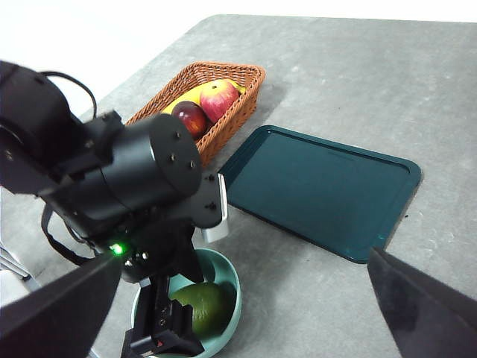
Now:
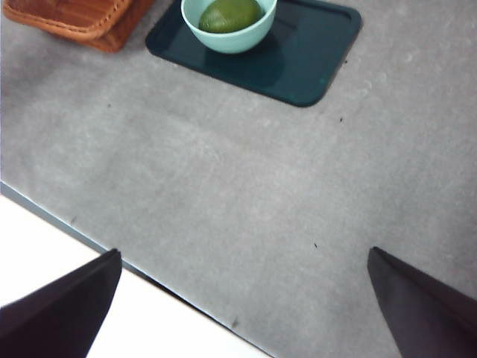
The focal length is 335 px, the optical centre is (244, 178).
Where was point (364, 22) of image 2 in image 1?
[424, 175]
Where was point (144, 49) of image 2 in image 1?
hidden
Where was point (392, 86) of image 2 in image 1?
[461, 248]
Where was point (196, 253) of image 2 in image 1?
out of view
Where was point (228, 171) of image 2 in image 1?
[276, 331]
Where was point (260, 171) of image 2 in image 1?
[311, 337]
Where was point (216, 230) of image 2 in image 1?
out of view
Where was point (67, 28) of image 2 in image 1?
hidden
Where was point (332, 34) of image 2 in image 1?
[389, 186]
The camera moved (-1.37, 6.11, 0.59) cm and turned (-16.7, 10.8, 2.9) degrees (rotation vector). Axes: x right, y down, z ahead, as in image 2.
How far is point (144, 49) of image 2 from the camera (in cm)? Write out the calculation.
Same point in image 1: hidden, so can't triangulate
Estimated depth ≈ 48.4 cm
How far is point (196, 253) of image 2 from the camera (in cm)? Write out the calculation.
Same point in image 1: out of view, so can't triangulate
Estimated depth ≈ 35.2 cm
